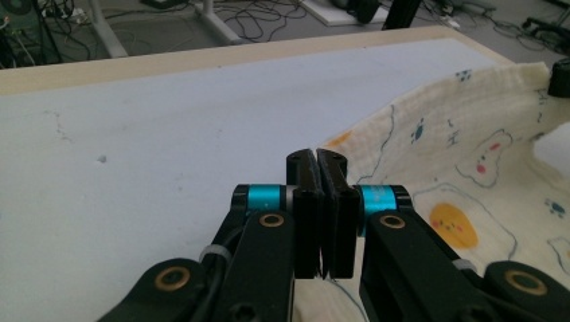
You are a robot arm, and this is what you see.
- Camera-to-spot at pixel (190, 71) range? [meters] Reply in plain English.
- Estimated at 0.285 metres.
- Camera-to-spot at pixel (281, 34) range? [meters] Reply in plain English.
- Estimated at 1.844 metres.
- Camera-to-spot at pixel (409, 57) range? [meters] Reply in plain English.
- Estimated at 0.391 metres.
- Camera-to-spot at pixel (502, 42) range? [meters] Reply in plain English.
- Estimated at 2.450 metres.
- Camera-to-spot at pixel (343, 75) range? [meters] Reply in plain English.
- Estimated at 0.327 metres.
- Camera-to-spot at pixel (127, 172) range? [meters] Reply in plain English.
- Estimated at 0.194 metres.
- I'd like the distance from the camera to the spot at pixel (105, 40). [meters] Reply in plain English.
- Around 1.372 metres.
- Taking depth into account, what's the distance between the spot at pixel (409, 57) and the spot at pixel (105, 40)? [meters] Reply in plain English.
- approx 1.479 metres
